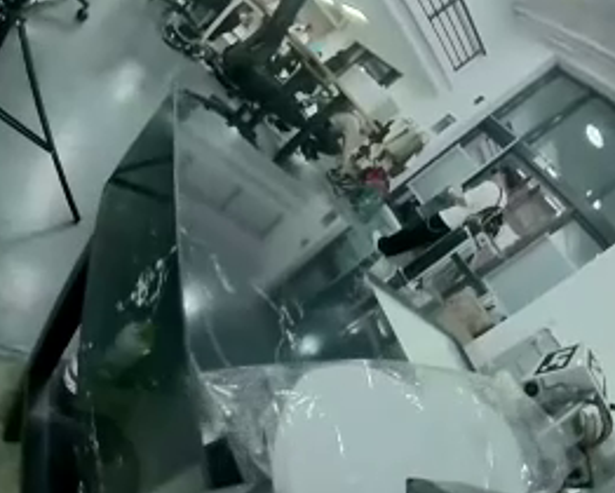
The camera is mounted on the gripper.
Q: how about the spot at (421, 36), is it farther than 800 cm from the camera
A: no
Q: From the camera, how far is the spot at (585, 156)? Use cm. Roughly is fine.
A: approximately 476 cm
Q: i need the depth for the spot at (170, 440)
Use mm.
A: approximately 135 mm
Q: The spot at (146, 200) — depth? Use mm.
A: approximately 250 mm
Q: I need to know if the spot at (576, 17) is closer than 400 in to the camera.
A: yes
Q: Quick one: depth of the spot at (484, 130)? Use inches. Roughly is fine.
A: approximately 241 in
